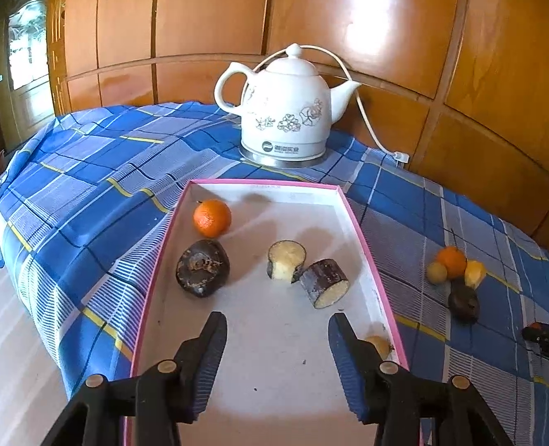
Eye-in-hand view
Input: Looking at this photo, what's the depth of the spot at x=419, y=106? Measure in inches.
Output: 16.2 inches
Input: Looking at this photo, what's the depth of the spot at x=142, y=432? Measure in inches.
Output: 1.6 inches
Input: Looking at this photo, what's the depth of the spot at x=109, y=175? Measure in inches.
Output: 14.2 inches
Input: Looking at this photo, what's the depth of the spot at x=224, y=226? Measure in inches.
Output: 9.7 inches
